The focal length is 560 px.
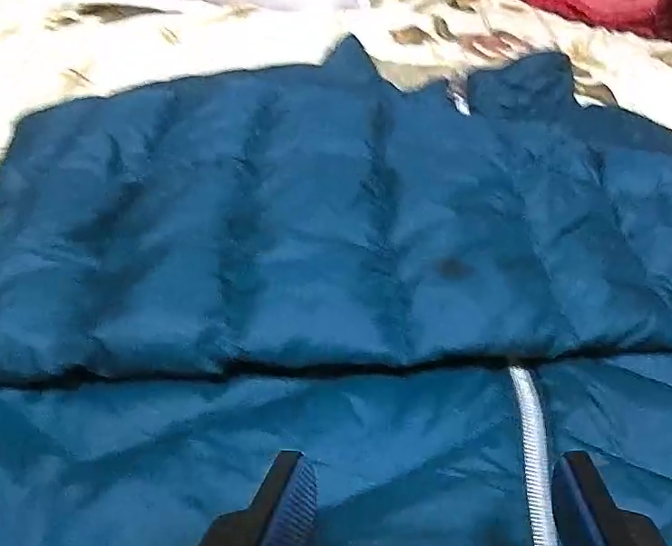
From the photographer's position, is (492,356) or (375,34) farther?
(375,34)

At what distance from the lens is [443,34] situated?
57.4cm

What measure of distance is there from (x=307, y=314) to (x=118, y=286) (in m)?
0.08

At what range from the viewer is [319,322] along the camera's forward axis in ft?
0.64

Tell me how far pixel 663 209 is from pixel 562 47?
40.0cm

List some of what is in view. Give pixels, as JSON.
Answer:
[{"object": "white zipper", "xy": [550, 529]}]

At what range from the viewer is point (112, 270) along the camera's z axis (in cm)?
21.8

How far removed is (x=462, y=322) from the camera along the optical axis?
19.7cm

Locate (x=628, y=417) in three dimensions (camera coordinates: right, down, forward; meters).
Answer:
(0.109, 0.054, 0.184)

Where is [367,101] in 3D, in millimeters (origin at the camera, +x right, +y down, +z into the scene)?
(16, -98, 308)

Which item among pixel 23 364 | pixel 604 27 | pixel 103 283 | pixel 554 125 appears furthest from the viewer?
pixel 604 27

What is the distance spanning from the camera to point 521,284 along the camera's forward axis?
21.0cm

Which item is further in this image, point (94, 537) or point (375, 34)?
point (375, 34)

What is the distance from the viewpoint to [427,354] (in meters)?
0.19

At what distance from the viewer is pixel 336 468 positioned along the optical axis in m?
0.17

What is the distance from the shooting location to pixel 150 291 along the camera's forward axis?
203 mm

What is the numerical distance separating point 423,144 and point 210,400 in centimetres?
16.1

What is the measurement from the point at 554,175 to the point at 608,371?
0.11 metres
